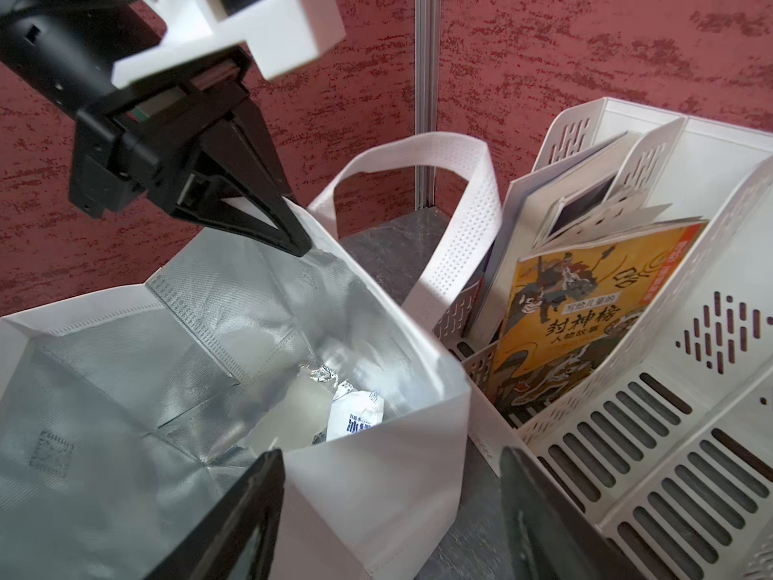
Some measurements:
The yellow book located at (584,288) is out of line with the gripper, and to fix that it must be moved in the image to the left.
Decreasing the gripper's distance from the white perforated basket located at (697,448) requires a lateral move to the right.
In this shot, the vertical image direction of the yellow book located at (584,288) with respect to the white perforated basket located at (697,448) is up.
